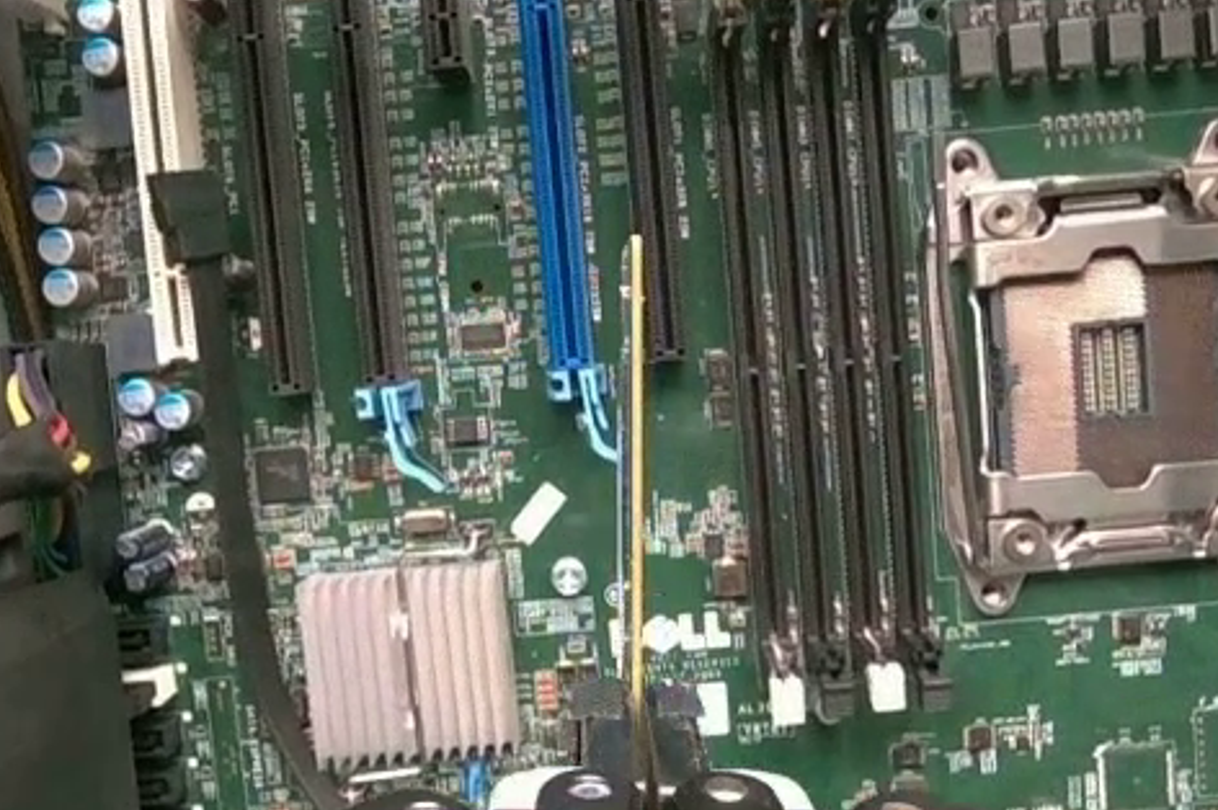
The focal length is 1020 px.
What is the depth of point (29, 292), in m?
0.22
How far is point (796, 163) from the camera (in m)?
0.22
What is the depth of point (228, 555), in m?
0.22
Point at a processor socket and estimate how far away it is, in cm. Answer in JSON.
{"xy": [1103, 305], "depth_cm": 21.6}
